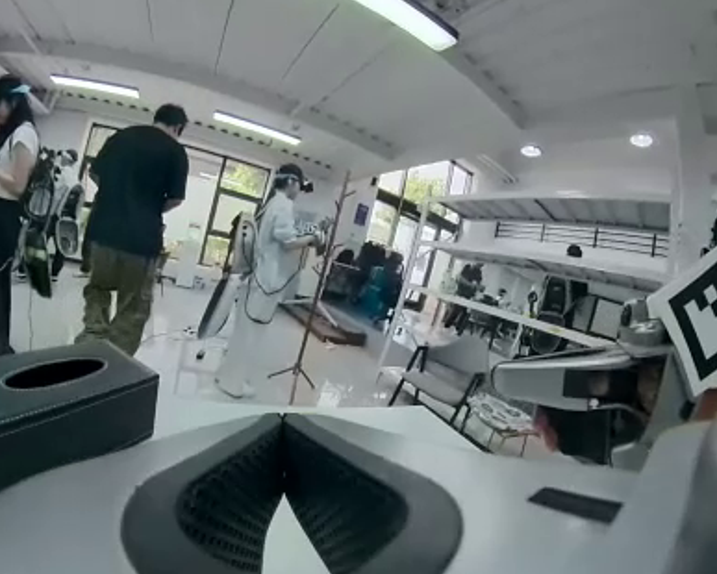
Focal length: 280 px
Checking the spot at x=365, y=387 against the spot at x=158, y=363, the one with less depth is the spot at x=158, y=363.
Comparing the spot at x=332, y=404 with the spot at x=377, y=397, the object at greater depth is the spot at x=377, y=397.
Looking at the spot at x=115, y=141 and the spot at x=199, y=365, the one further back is the spot at x=199, y=365.
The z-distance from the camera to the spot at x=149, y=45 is 5.8 feet.
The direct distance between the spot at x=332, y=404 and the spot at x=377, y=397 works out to 1.8 feet.
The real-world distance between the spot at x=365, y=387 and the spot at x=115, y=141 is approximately 9.0 feet.
